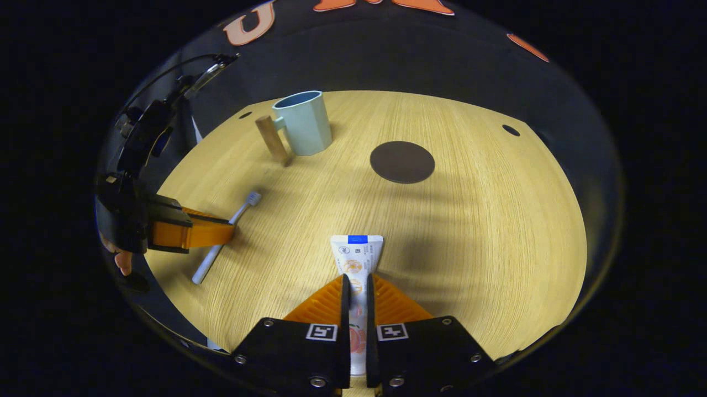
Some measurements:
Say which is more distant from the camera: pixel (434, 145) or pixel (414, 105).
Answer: pixel (414, 105)
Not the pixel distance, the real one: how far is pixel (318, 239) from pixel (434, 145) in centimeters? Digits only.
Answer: 23.8
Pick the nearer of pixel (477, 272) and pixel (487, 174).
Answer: pixel (477, 272)
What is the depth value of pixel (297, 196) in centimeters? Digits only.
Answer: 22.0
